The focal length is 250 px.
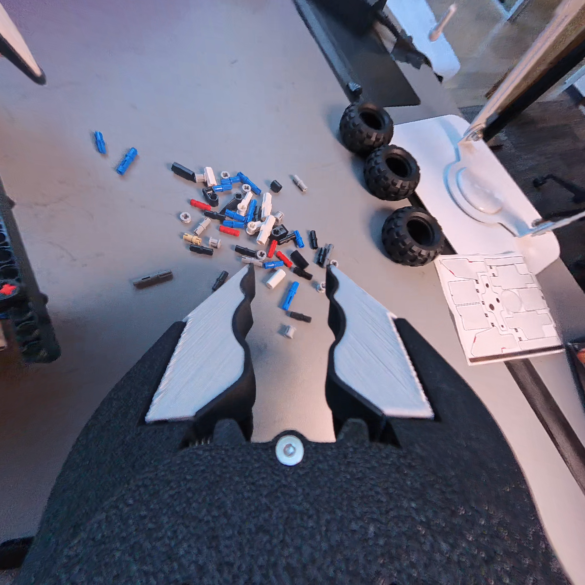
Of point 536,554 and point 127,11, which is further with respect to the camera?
point 127,11

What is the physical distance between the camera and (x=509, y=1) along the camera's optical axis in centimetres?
263.0

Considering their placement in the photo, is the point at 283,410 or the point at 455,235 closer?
the point at 283,410

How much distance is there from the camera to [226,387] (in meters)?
0.07

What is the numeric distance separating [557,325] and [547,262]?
7.6 cm

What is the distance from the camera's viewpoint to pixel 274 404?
0.16 m

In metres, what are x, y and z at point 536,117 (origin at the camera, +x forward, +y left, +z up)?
(1.985, -1.970, 1.415)

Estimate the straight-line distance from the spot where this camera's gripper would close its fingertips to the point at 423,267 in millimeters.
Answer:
153

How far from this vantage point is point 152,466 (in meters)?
0.05

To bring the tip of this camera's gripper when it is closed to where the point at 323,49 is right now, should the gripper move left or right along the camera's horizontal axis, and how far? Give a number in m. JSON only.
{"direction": "right", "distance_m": 0.038}

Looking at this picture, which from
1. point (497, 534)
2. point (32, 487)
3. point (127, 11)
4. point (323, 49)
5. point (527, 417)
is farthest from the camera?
point (323, 49)

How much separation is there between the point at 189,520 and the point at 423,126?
40.0 centimetres

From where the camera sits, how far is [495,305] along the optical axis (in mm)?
241

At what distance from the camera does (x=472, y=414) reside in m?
0.06

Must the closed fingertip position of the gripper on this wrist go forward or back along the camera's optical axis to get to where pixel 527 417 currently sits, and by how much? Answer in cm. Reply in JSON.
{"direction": "forward", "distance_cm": 6.1}

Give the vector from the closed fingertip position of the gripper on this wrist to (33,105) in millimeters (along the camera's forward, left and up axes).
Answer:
(29, 191, 124)

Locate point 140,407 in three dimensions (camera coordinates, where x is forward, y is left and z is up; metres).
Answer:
(0.064, 0.039, -0.030)

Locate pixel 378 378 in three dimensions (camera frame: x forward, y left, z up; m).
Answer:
(0.072, -0.025, -0.025)

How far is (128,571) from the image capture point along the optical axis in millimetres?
37

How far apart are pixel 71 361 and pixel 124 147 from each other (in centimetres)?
16.0

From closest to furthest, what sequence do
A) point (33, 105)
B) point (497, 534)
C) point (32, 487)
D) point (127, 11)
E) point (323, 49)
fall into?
point (497, 534), point (32, 487), point (33, 105), point (127, 11), point (323, 49)

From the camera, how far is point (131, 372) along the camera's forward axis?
73mm

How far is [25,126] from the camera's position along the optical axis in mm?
175

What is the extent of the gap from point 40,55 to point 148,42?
8.8 centimetres

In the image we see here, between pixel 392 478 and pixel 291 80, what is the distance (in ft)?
1.14

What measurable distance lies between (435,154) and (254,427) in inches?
13.58
